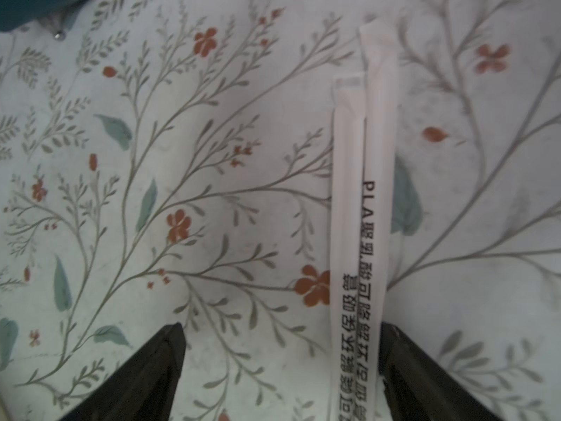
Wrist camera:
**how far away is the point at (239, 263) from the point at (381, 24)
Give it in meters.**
0.118

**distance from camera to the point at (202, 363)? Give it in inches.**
4.7

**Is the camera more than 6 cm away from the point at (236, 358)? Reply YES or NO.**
YES

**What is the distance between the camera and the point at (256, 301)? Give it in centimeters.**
11.3

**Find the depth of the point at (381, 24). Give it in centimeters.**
10.1

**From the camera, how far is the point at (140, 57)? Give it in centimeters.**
13.1

